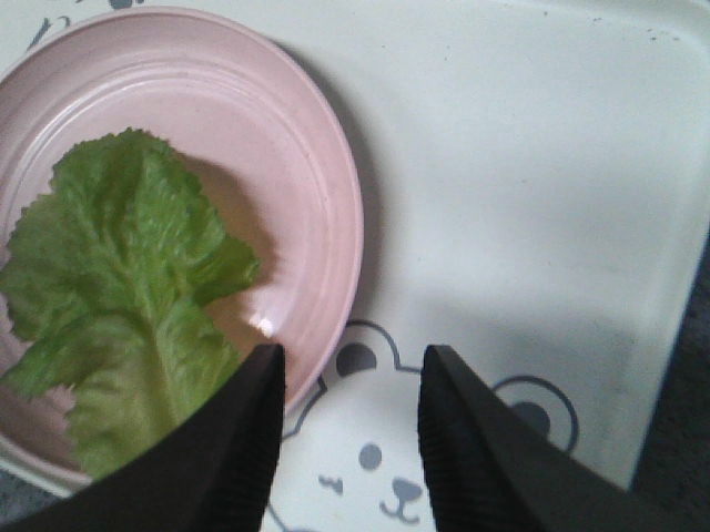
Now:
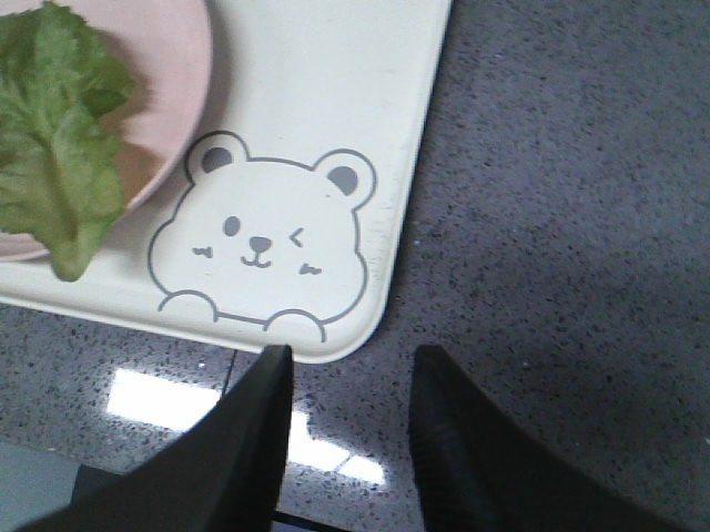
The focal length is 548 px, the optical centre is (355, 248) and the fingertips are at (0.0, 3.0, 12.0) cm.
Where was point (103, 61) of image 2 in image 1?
[222, 244]
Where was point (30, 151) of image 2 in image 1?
[129, 346]
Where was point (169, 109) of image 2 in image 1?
[300, 285]
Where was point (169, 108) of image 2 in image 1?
[300, 283]
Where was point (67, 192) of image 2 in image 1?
[171, 414]
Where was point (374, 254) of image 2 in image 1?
out of view
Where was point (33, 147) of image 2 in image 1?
[133, 340]
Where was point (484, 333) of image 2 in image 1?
out of view
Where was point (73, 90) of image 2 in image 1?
[183, 273]
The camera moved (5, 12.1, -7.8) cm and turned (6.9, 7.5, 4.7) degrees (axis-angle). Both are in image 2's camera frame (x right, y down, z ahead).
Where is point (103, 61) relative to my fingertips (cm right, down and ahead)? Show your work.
Same point in image 1: (222, 244)
Lens distortion: small
Without the rotation = (222, 244) rotated by (-6.9, -7.5, -4.7) degrees = (145, 326)
Disparity in y = 326 - 61 = 265 px
Pixels from centre = 326 - 248 = 78 px
Depth = (focal length · move down - pixels from centre · move ahead) / disparity = (548 · 12.1 - 78 · (-7.8)) / 265 = (6630.8 - (-608.4)) / 265 = 7239.2 / 265 = 27.3 cm
Right of the camera ≈ -12.4 cm
Down from the camera ≈ -9.2 cm
From the fingertips = (right, down, depth) - fingertips = (-12.4, -9.2, 27.3) - (0.0, 3.0, 12.0) = (-12.4, -12.2, 15.3) cm
If I closed now, would that point be between the fingertips? no
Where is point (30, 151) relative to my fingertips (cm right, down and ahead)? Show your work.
Same point in image 1: (129, 346)
Lens distortion: small
Without the rotation = (129, 346) rotated by (-6.9, -7.5, -4.7) degrees = (43, 449)
Disparity in y = 449 - 151 = 298 px
Pixels from centre = 449 - 248 = 201 px
Depth = (focal length · move down - pixels from centre · move ahead) / disparity = (548 · 12.1 - 201 · (-7.8)) / 298 = (6630.8 - (-1567.8)) / 298 = 8198.6 / 298 = 27.5 cm
Right of the camera = (x - centre x) · depth / focal length = (30 - 355) · 27.5 / 548 = -16.3 cm
Down from the camera = (y - centre y) · depth / focal length = (151 - 248) · 27.5 / 548 = -4.9 cm
From the fingertips = (right, down, depth) - fingertips = (-16.3, -4.9, 27.5) - (0.0, 3.0, 12.0) = (-16.3, -7.9, 15.5) cm
If I closed now, would that point be between the fingertips? no
